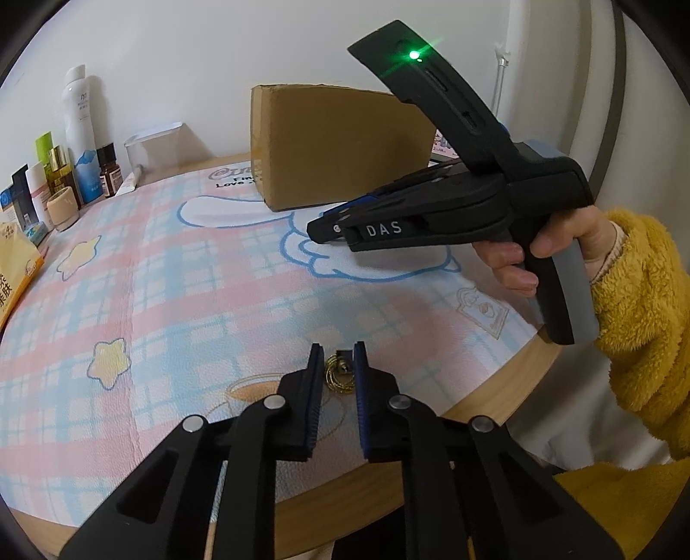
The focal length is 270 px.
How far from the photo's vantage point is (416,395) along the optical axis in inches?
4.75

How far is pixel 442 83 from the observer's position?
82 millimetres

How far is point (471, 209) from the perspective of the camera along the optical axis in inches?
3.69

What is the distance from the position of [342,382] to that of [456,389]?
61 mm

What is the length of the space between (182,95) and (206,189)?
222 millimetres

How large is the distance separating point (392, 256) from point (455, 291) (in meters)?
0.055

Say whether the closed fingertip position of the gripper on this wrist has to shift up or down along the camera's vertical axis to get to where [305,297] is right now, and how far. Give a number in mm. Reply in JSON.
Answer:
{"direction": "up", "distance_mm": 30}

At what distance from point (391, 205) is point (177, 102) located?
0.426 m

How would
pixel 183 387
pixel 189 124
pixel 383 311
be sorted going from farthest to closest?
pixel 189 124 > pixel 383 311 > pixel 183 387

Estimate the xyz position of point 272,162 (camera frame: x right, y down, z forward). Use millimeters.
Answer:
(-57, -106, 197)

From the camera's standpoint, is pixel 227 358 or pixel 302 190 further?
pixel 302 190

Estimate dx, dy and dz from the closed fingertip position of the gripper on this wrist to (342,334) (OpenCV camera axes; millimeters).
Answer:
(0, -10, 13)

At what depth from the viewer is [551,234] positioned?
0.099 metres

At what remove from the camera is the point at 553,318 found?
0.132 metres

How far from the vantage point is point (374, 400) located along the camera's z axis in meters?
0.082

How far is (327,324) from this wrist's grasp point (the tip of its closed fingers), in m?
0.024

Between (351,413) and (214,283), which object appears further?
(214,283)

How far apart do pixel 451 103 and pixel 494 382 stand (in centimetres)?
14.6

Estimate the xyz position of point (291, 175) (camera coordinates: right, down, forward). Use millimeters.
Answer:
(-44, -98, 213)

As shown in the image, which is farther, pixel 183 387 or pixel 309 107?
pixel 309 107

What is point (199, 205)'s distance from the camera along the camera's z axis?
0.234 metres

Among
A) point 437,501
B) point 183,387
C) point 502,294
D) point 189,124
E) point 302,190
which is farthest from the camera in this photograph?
point 189,124

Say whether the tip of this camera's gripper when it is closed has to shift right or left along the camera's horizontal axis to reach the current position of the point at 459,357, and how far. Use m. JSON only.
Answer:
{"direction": "right", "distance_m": 0.068}

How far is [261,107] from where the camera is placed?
180mm

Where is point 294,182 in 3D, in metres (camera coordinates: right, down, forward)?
(-0.041, -0.094, 0.219)

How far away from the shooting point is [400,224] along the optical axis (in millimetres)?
117

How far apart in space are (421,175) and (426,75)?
0.292 feet
